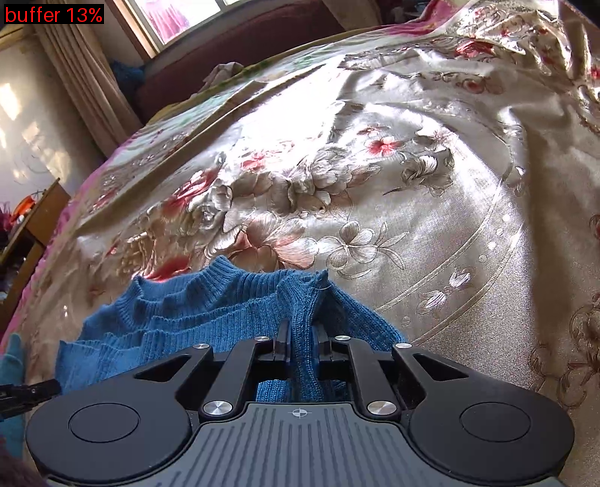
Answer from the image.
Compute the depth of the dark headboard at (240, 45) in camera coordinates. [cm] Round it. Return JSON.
{"answer_cm": 143}

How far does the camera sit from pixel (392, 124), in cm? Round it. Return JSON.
{"answer_cm": 27}

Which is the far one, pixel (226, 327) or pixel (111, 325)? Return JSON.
{"answer": "pixel (111, 325)"}

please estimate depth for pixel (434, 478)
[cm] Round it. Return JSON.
{"answer_cm": 3}

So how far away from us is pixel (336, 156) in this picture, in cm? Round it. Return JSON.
{"answer_cm": 27}

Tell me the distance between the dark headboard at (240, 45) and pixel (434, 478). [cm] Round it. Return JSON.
{"answer_cm": 206}

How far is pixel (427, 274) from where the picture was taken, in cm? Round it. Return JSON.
{"answer_cm": 16}

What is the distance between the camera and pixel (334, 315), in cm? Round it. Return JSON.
{"answer_cm": 14}

